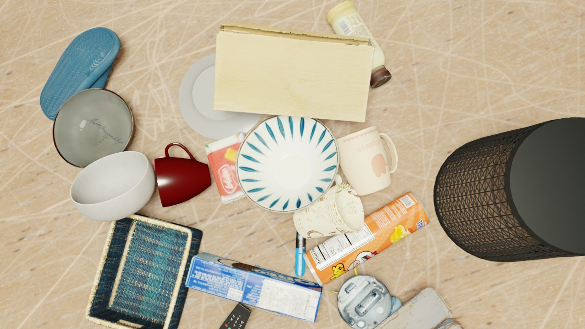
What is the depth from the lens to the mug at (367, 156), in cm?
72.3
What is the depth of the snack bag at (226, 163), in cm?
75.7
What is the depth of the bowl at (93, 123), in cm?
77.8
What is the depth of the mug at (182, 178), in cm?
74.6
